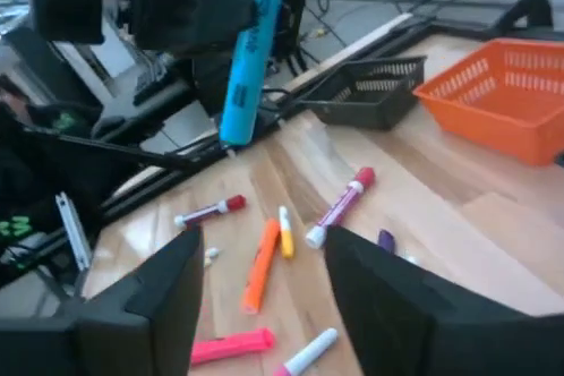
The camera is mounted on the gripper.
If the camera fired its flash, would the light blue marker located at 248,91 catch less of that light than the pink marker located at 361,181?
no
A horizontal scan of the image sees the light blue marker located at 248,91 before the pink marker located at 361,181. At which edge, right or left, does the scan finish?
right
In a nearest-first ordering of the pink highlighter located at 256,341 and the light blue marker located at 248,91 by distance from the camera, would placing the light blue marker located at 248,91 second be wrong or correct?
wrong
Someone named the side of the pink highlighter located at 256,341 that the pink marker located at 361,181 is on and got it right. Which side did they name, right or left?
right
